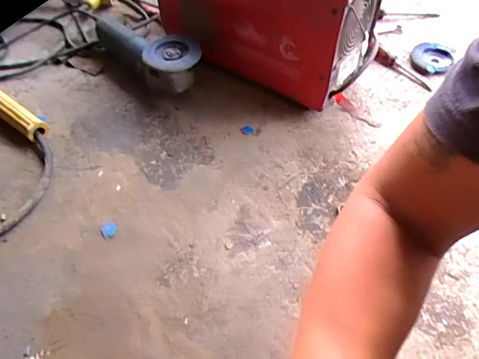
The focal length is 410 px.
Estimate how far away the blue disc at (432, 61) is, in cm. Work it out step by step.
Edges: (409, 58), (454, 58)
Actual size ≈ 8.7 cm
Size in pixels = 454 − 409 = 45 px
Distance from the camera = focal length × actual size ÷ size in pixels = 410 × 8.7 ÷ 45 = 79.3 cm
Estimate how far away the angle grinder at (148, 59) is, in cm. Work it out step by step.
Edges: (95, 30), (201, 58)
Actual size ≈ 20.4 cm
Size in pixels = √((201 − 95)² + (58 − 30)²) = 110 px
Distance from the camera = focal length × actual size ÷ size in pixels = 410 × 20.4 ÷ 110 = 76.0 cm
